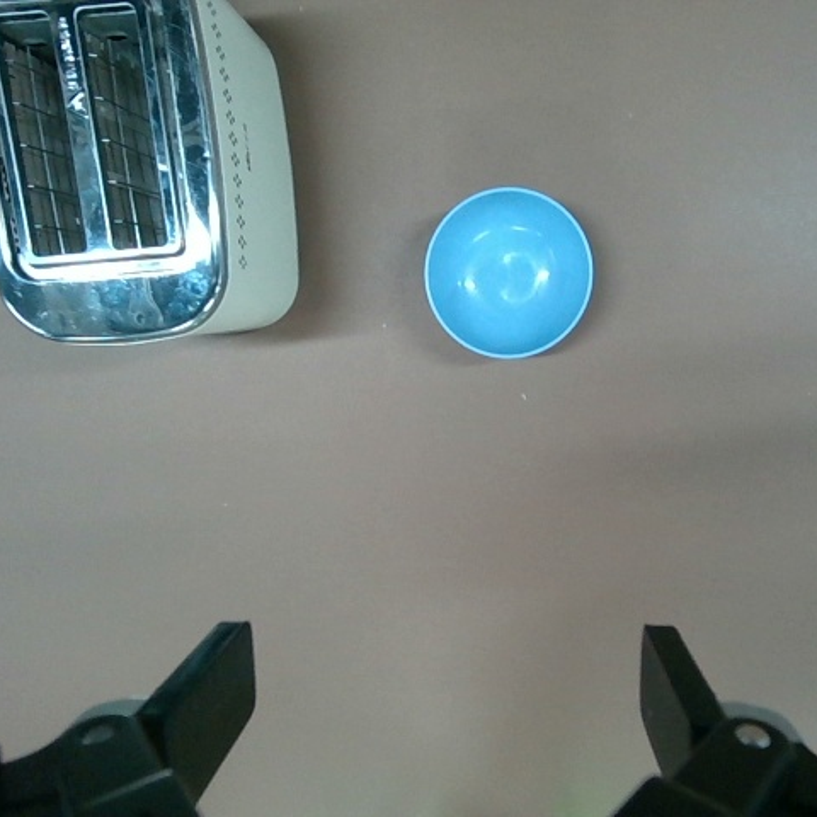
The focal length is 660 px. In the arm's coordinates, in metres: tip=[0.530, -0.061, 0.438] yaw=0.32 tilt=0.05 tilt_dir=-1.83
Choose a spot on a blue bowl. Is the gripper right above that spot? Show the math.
Blue bowl: at (508, 276)
Where the gripper would land: (490, 421)
Gap right in the image ≈ 0.017 m
Gap up in the image ≈ 0.128 m
Image right, in the arm's axes = (cos(yaw), sin(yaw)) = (cos(0.32), sin(0.32)) = (0.949, 0.315)
Image up, in the arm's axes = (-sin(yaw), cos(yaw)) = (-0.315, 0.949)
Move = gap right · image right + gap up · image up = 0.017 · (0.949, 0.315) + 0.128 · (-0.315, 0.949) = (-0.024, 0.127) m
New position = tip + move = (0.530, -0.061) + (-0.024, 0.127) = (0.506, 0.066) m
Distance to move = √((-0.024)² + 0.127²) = 0.129 m
Lined up (within 0.02 m)? 0.129 ≥ 0.02, so no
